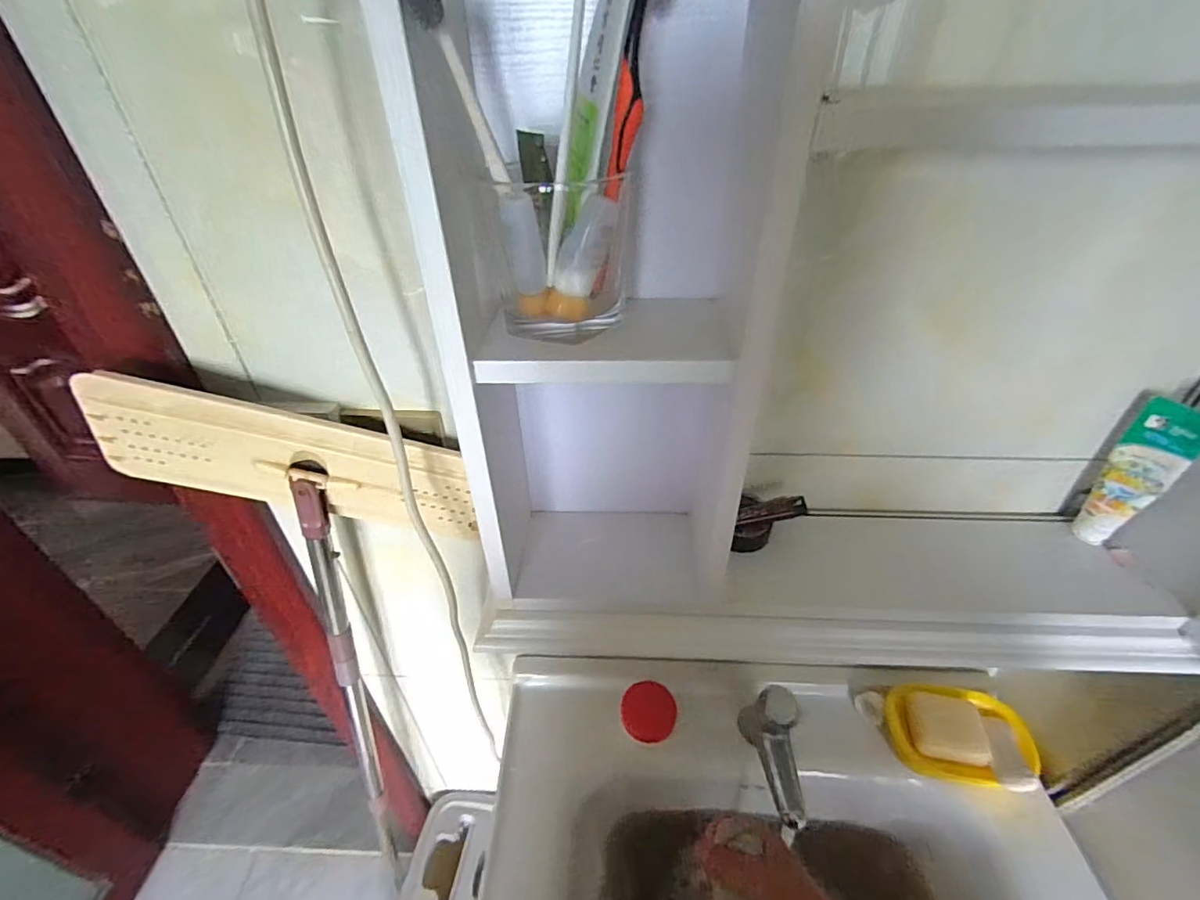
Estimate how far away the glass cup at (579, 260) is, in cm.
30.9
